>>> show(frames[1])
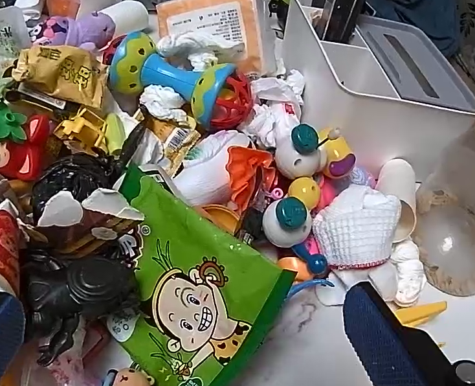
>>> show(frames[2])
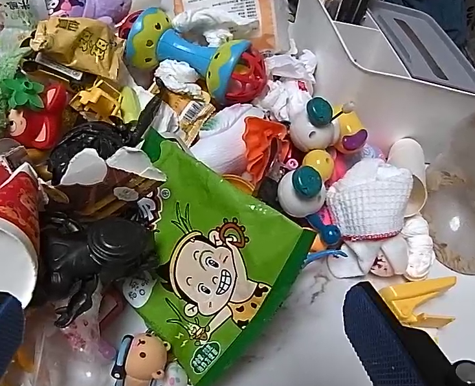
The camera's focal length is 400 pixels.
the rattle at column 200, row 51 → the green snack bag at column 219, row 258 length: 8 inches
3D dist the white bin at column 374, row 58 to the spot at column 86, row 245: 12 inches
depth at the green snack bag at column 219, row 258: 8 inches
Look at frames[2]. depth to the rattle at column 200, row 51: 13 inches
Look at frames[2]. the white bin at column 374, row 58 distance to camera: 14 inches
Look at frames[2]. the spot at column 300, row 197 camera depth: 10 inches
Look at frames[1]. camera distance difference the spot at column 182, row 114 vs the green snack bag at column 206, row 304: 5 inches
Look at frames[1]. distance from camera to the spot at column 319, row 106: 14 inches
